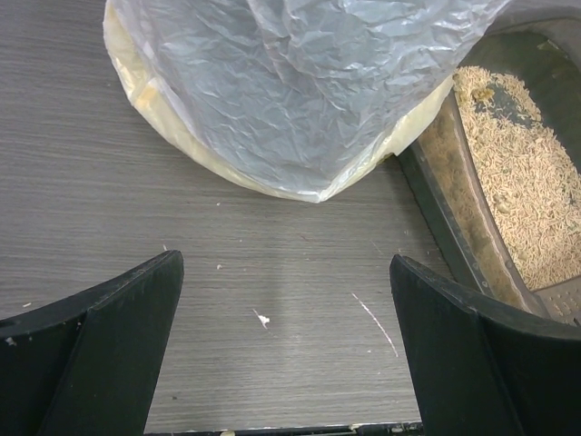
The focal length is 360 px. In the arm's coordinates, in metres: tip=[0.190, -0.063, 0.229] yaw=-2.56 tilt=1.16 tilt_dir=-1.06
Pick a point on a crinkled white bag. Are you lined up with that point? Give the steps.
Crinkled white bag: pixel (287, 95)
Where the gripper would land if it went straight down: (249, 294)
Error right in the image ≈ 0.005 m
Error up in the image ≈ 0.101 m
Image right, in the arm's axes = (cos(yaw), sin(yaw)) = (cos(-2.56), sin(-2.56)) = (-0.836, -0.549)
Image up, in the arm's axes = (-sin(yaw), cos(yaw)) = (0.549, -0.836)
Move = error right · image right + error up · image up = 0.005 · (-0.836, -0.549) + 0.101 · (0.549, -0.836) = (0.051, -0.087) m
New position = tip + move = (0.190, -0.063) + (0.051, -0.087) = (0.241, -0.150) m
Length of the move = √(0.051² + (-0.087)²) = 0.101 m
Lined up (within 0.02 m)? 0.101 ≥ 0.02, so no
